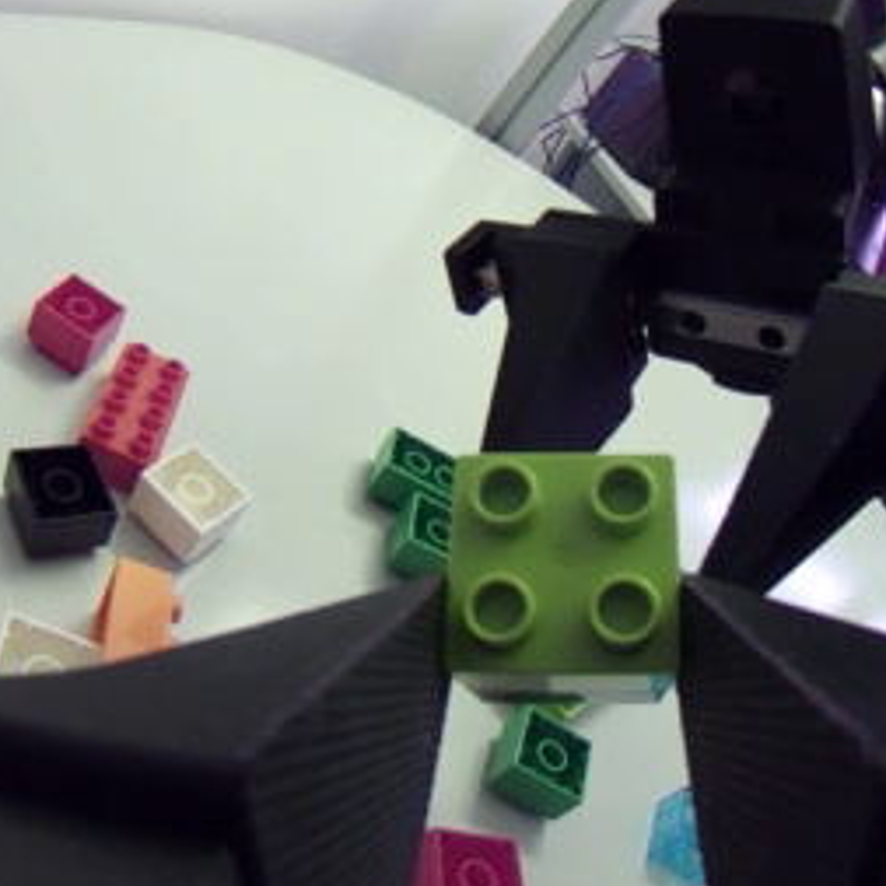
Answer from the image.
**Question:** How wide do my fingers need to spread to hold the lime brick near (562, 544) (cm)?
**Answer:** 3.1 centimeters or so.

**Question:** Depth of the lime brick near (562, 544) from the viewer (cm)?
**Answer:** Somewhere near 10.8 centimeters.

